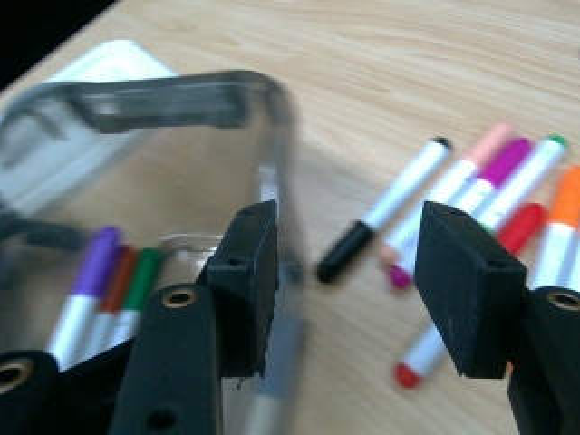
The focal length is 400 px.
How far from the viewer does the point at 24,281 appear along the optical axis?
315mm

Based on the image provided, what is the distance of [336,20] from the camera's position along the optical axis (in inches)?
15.40

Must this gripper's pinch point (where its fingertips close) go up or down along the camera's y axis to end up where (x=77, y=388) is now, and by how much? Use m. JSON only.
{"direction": "down", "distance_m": 0.020}

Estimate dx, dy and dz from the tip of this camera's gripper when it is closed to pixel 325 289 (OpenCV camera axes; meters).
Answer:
(0.009, 0.040, 0.141)

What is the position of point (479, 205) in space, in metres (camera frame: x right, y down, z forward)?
(0.118, -0.007, 0.239)

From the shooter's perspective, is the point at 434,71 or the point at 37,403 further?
the point at 434,71

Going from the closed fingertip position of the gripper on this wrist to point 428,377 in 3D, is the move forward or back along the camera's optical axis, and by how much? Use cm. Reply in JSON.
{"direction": "forward", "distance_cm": 10.0}

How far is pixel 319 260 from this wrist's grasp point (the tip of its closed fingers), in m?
0.139

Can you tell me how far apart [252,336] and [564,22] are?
383mm

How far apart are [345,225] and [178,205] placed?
13.7cm

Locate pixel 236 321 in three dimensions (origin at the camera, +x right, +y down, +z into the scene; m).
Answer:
(-0.010, 0.020, 0.076)

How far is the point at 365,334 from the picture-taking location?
0.763ft

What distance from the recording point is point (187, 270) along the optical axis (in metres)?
0.286

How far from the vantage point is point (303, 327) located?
0.245m

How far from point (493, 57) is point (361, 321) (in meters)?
0.245

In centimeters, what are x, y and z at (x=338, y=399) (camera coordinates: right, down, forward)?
(2.7, 10.2, 21.9)

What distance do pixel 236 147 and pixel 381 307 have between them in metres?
0.183

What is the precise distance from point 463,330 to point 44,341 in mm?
307

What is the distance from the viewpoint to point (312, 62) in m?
0.368

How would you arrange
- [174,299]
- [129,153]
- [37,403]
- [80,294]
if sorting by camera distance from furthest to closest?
[129,153] → [80,294] → [174,299] → [37,403]

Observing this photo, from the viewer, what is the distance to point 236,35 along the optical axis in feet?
1.382

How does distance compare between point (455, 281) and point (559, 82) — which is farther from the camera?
point (559, 82)

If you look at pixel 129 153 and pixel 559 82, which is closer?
pixel 559 82

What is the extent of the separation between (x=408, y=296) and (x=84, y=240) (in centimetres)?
25.9

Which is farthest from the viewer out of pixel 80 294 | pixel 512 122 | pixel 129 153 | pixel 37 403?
pixel 129 153

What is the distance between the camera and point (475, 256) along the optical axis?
0.242 feet

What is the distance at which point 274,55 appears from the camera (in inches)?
15.27
